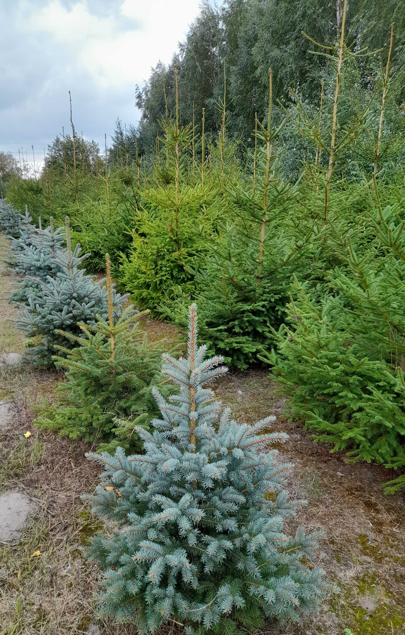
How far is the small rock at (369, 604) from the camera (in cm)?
168.4
